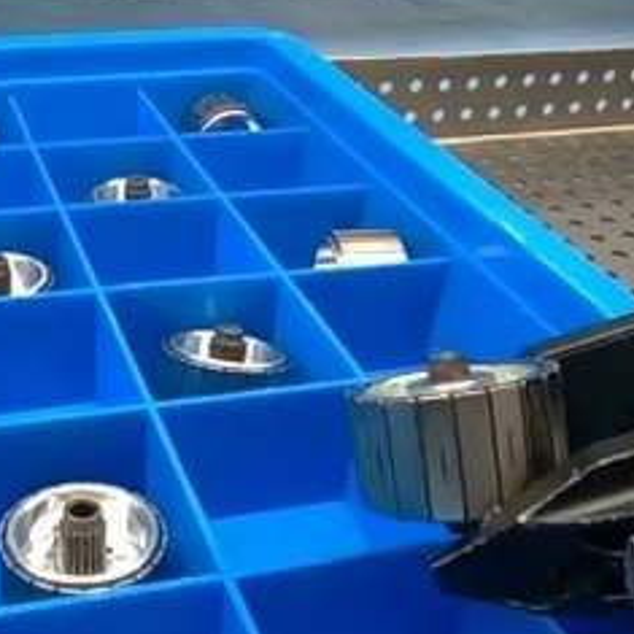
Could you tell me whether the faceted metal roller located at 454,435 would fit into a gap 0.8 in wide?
No.
